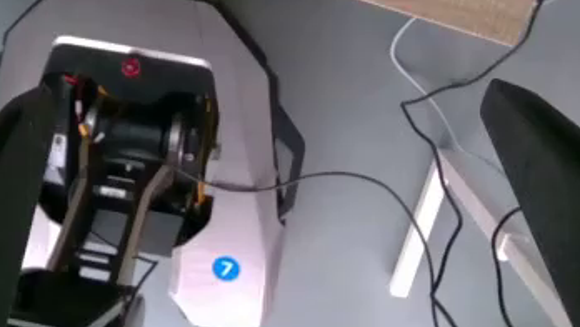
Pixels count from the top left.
If I'm looking through this camera, how far away is point (127,42)? [centimetres] Tell me briefly. -> Roughly 77.3 centimeters from the viewpoint.
If I'm looking through this camera, how far away is point (125,99)? [centimetres] Tell me briefly. -> Roughly 81.9 centimeters from the viewpoint.
If I'm looking through this camera, how far away is point (324,264)? [centimetres] Tell me briefly. -> Roughly 119.3 centimeters from the viewpoint.
If I'm looking through this camera, how far away is point (279,50)? [centimetres] Tell me briefly. -> Roughly 103.5 centimeters from the viewpoint.
If I'm looking through this camera, how far away is point (360,32)? [centimetres] Tell me briefly. -> Roughly 103.2 centimeters from the viewpoint.
If I'm looking through this camera, how far away is point (360,160)? [centimetres] Tell me briefly. -> Roughly 112.4 centimeters from the viewpoint.
What is the Euclidean distance between point (360,160) and point (127,42)? [centimetres] Tell me briefly. -> It comes to 54.4 centimeters.
